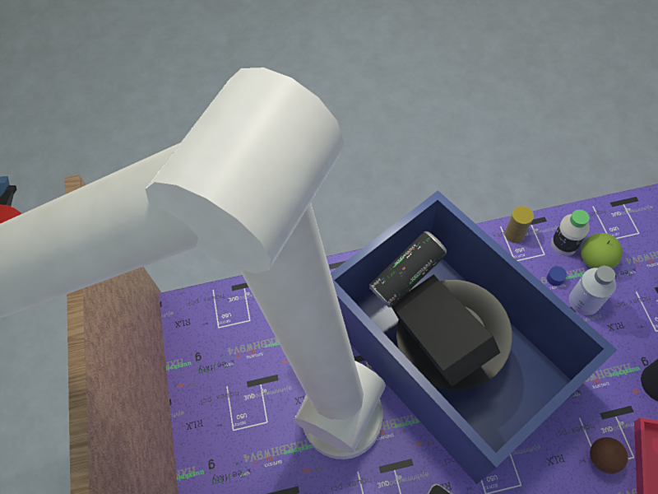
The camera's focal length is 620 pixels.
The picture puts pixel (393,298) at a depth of 1008 mm.
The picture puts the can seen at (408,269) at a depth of 1004 mm.
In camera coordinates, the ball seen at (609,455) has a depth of 968 mm.
